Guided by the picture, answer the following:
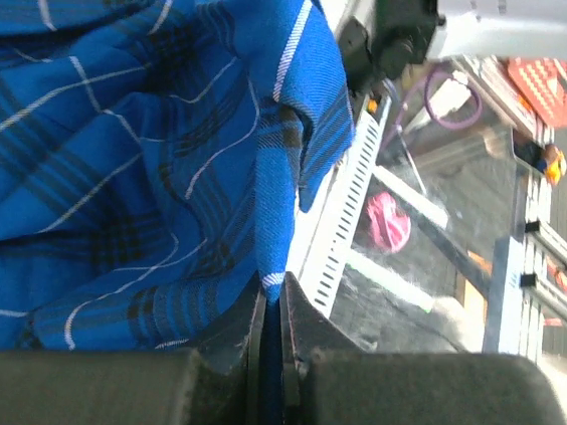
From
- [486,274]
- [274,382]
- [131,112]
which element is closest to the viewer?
[274,382]

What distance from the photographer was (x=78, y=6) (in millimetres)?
298

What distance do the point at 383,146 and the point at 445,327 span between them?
0.902 ft

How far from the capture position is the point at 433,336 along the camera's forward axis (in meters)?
0.533

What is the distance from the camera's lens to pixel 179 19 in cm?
30.9

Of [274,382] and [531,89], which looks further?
[531,89]

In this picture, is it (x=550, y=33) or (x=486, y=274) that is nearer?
(x=550, y=33)

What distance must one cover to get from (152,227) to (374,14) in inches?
13.74

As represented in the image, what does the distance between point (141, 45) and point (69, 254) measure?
6.69 inches

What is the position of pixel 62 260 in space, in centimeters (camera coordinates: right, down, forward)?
(-16.2, 3.5, 28.3)

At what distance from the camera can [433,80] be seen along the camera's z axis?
0.678 m

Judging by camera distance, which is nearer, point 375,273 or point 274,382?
point 274,382

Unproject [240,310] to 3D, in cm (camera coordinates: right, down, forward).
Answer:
(-1.1, 2.5, 9.7)

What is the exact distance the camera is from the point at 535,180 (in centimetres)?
79.3

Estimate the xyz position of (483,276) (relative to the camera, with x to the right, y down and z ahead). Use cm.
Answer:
(32.3, 10.4, 62.7)

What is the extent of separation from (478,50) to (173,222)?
0.384m

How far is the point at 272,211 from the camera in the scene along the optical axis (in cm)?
12.3

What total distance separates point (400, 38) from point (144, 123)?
294mm

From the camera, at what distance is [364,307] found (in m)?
0.481

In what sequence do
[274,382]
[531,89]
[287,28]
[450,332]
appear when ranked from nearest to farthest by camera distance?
[274,382], [287,28], [450,332], [531,89]

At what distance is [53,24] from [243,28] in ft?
0.702

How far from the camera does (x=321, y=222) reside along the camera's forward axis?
475 mm

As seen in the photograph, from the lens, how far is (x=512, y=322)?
2.103ft
